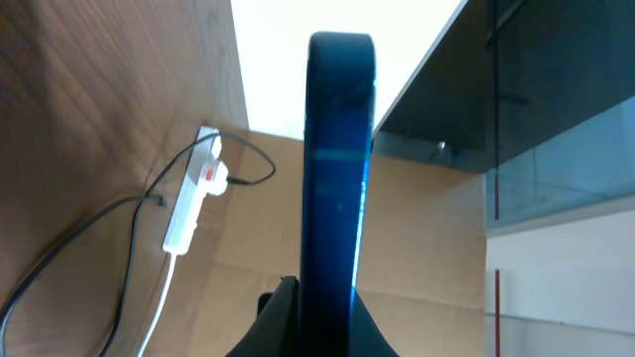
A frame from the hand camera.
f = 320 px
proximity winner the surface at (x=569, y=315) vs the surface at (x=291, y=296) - the surface at (x=291, y=296)
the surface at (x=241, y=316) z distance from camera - 86.8 cm
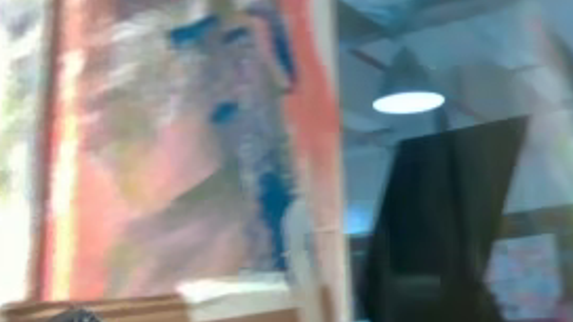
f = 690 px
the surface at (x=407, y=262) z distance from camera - 94.0 cm
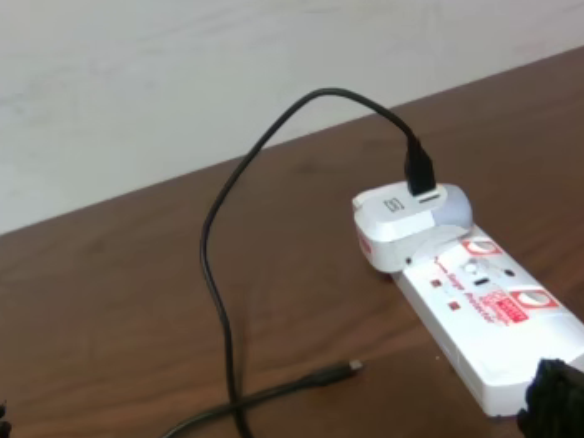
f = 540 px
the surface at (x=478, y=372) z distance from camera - 26.7 cm
